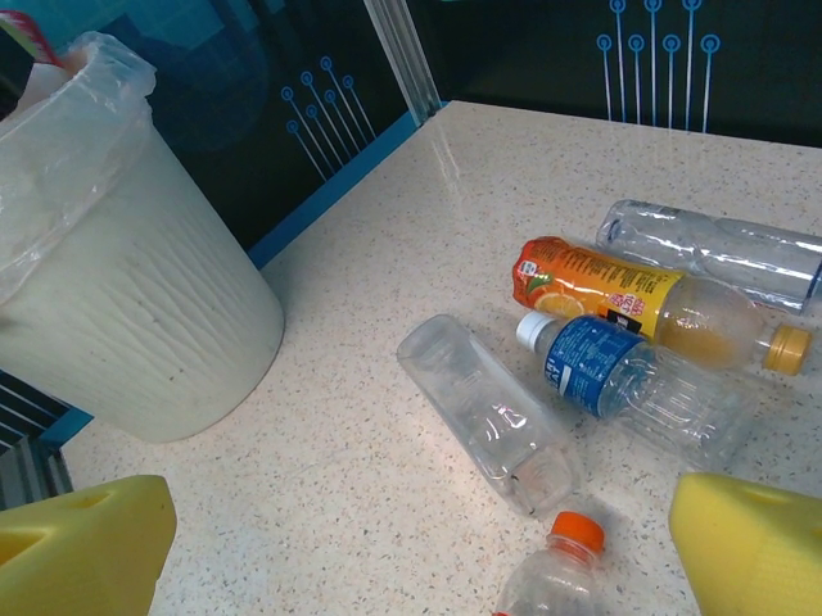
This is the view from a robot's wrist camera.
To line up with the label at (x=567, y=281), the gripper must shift right.
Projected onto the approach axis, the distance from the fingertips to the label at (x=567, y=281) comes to 11.4 inches.
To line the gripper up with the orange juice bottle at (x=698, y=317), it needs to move 7.4 inches right.
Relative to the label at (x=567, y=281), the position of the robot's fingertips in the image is lower.
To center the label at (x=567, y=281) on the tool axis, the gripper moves 4.5 inches right and 3.0 inches down.
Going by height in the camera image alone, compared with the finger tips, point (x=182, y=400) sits higher.
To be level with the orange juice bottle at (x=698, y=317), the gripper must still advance 9.1 inches.
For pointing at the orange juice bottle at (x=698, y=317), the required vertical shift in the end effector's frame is down.
